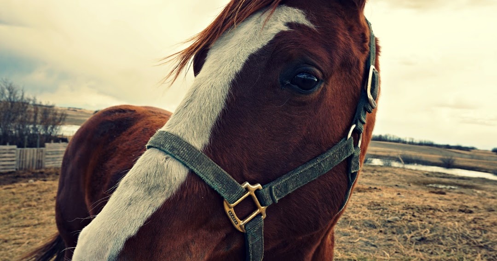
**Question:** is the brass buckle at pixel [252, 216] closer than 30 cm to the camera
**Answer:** No

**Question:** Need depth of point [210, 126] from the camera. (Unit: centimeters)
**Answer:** 38.7 cm

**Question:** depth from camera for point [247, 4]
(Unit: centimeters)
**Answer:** 45.1 cm

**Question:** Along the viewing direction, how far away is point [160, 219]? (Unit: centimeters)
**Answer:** 35.2 cm

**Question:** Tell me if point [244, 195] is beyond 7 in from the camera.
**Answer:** Yes

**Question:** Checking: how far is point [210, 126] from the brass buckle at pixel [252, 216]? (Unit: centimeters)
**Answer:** 12.3 cm

